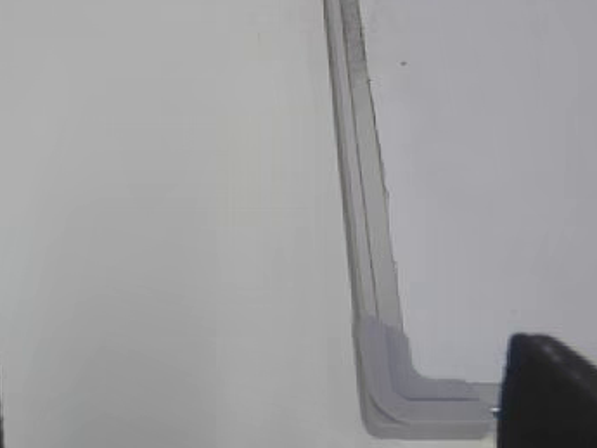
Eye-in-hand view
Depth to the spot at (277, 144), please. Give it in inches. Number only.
17.7

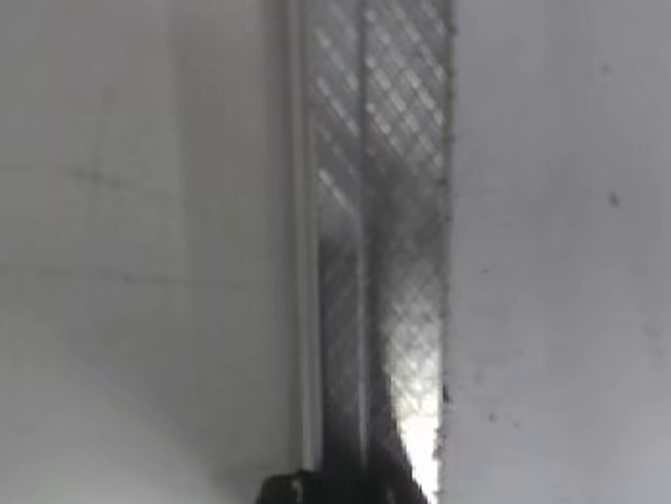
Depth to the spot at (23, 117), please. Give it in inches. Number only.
4.1

